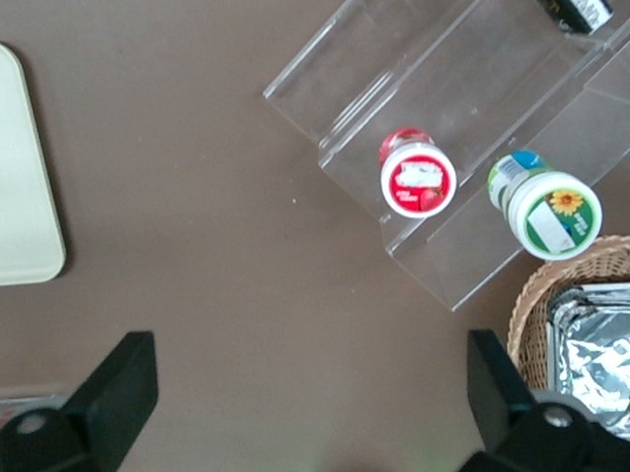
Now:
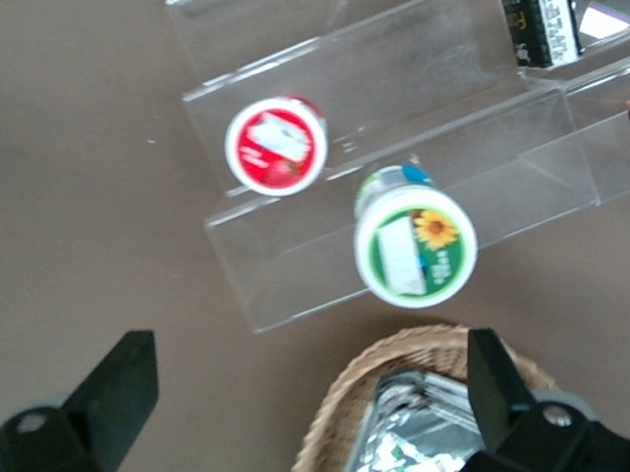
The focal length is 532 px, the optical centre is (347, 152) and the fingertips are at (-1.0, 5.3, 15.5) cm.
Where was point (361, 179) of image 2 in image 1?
[485, 176]
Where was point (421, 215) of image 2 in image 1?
[552, 196]
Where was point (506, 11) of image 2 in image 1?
out of view
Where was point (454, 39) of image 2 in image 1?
[502, 33]
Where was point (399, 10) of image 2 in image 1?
[451, 31]
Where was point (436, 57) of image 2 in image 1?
[494, 52]
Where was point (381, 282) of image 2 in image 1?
[543, 251]
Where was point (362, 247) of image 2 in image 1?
[521, 232]
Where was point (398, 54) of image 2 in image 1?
[464, 64]
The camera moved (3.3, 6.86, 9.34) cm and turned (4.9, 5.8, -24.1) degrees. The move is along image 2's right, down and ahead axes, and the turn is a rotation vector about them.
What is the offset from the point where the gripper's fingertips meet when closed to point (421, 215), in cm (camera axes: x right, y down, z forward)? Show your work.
In image 1: (552, 196)
Lens distortion: small
Without the rotation = (552, 196) rotated by (-4.9, -5.8, 24.1) degrees = (452, 307)
Disparity in y = 307 - 215 = 92 px
Pixels from centre = 307 - 152 = 155 px
Depth = (focal length · move down - pixels from centre · move ahead) / disparity = (532 · 6.86 - 155 · 9.34) / 92 = (3649.52 - 1447.7) / 92 = 2201.82 / 92 = 23.9 cm
Right of the camera = (x - centre x) · depth / focal length = (421 - 347) · 23.9 / 532 = 3.3 cm
Down from the camera = (y - centre y) · depth / focal length = (215 - 152) · 23.9 / 532 = 2.8 cm
From the fingertips = (right, down, depth) - fingertips = (3.3, 2.8, 23.9) - (-1.0, 5.3, 15.5) = (4.3, -2.5, 8.4) cm
Between the fingers? no
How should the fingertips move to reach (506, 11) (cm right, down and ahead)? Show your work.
In image 1: out of view, so can't triangulate
Depth ≈ 34.8 cm
Right of the camera = (x - centre x) · depth / focal length = (506 - 347) · 34.8 / 532 = 10.4 cm
Down from the camera = (y - centre y) · depth / focal length = (11 - 152) · 34.8 / 532 = -9.2 cm
From the fingertips = (right, down, depth) - fingertips = (10.4, -9.2, 34.8) - (-1.0, 5.3, 15.5) = (11.4, -14.5, 19.3) cm
Between the fingers? no
